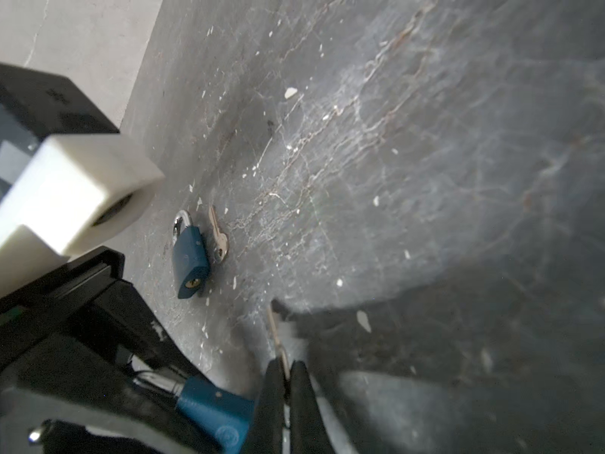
The surface at x=301, y=310 is at a depth of 10.8 cm.
In camera coordinates, the surface at x=351, y=90 has a depth of 10.1 cm.
As the crow flies, the surface at x=336, y=217 to the surface at x=172, y=425 is 10.1 cm.
From the lens, the surface at x=299, y=292 is about 11.0 cm away.
The distance between the lens and the surface at x=172, y=425 is 9.8 cm.
The actual distance between the surface at x=331, y=419 and the surface at x=301, y=310 is close to 3.7 cm.
